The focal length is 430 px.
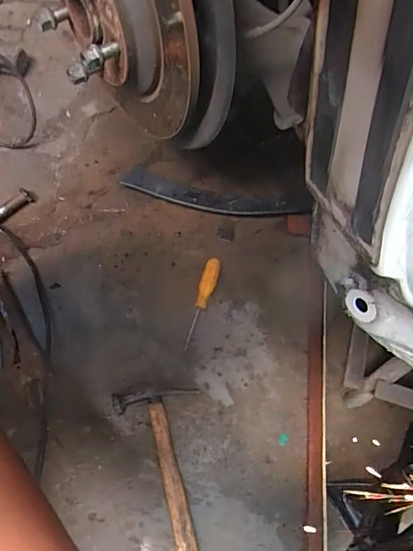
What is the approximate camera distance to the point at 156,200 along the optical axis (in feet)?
2.54

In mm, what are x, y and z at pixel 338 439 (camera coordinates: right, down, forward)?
(196, 244, 633)

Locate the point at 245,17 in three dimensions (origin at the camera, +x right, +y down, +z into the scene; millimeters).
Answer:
(42, -281, 491)

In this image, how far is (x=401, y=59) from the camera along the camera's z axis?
0.375 feet

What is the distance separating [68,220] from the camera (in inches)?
29.82

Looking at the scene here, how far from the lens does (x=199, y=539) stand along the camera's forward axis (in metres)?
0.57

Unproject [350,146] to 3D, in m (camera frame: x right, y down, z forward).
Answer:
(0.048, -0.043, 0.147)

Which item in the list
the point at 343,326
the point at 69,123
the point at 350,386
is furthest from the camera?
the point at 69,123

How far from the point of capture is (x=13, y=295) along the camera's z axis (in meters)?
0.68

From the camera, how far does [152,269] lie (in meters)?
0.73

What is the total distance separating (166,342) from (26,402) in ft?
0.72

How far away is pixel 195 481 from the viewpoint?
1.965ft

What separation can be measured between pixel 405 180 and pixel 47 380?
607 millimetres

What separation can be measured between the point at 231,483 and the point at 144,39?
563 millimetres

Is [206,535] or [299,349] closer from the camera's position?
[206,535]

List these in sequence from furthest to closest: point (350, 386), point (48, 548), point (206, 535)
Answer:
point (350, 386), point (206, 535), point (48, 548)

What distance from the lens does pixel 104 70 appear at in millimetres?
505

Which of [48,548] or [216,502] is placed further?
[216,502]

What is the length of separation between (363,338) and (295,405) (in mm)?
146

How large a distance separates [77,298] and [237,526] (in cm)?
41.4

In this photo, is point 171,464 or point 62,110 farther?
point 62,110

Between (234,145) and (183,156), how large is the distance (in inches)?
4.03

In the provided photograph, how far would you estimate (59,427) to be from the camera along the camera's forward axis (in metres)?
0.61
